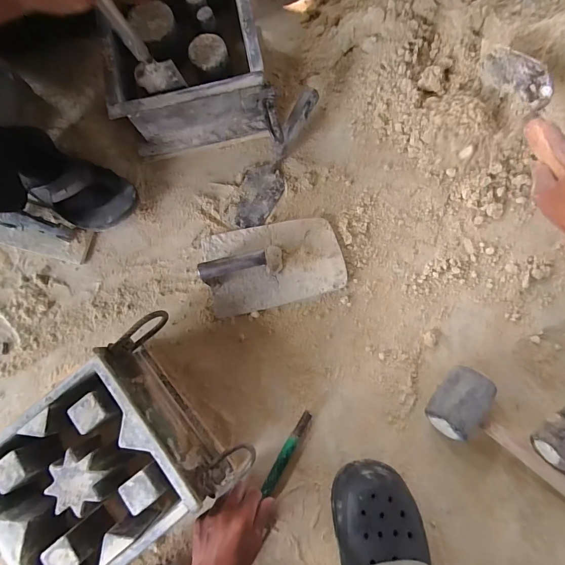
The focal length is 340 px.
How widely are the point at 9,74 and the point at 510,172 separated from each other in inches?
35.55

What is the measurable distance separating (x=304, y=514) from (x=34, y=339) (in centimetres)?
52.8

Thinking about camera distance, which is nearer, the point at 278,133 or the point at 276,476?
the point at 276,476

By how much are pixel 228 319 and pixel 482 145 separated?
0.508m

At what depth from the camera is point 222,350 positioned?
1.868 feet

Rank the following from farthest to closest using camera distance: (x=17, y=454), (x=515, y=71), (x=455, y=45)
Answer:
(x=455, y=45) > (x=515, y=71) > (x=17, y=454)

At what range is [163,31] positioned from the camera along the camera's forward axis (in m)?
0.550

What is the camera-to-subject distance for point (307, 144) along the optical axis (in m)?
0.625

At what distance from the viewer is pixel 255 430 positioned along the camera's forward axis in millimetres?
548

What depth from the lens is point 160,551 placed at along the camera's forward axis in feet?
1.717

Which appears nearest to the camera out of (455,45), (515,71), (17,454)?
(17,454)

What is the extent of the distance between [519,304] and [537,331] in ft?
0.172

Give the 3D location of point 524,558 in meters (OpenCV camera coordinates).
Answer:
(0.356, 0.406, 0.506)

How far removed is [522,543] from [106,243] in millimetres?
824

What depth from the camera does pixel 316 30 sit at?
648 millimetres

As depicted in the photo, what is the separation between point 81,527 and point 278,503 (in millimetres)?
264

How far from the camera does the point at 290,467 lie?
530mm

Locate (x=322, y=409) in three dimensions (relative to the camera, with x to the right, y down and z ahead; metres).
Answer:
(0.063, 0.203, 0.547)

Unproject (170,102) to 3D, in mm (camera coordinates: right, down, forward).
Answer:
(-166, -268, 511)

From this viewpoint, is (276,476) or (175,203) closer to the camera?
(276,476)

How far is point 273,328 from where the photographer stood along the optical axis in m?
0.568

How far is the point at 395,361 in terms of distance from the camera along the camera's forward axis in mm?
567
